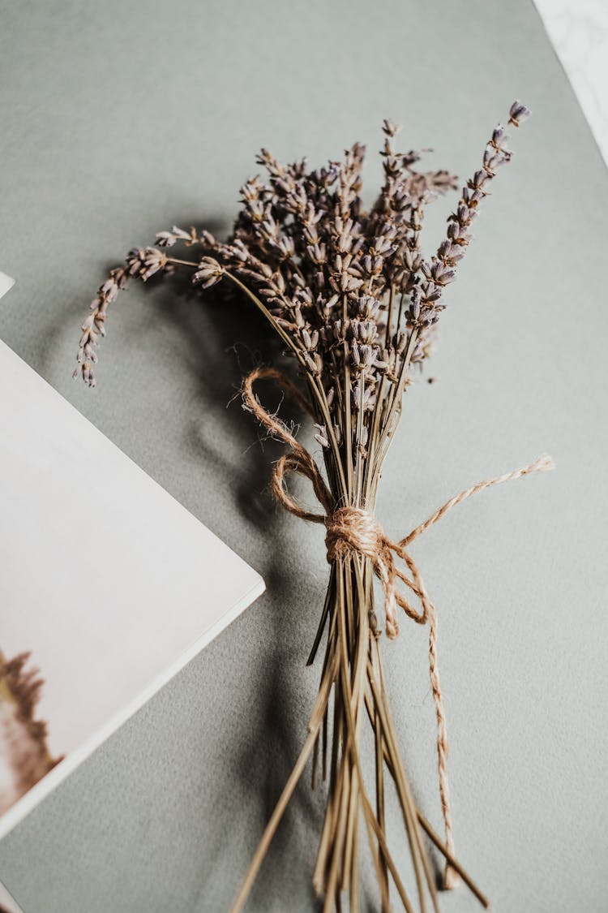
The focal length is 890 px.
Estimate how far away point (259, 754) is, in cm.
28.2
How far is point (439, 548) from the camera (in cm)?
31.4
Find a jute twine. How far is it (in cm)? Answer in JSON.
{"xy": [378, 550], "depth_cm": 27.8}
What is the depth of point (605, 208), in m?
0.379
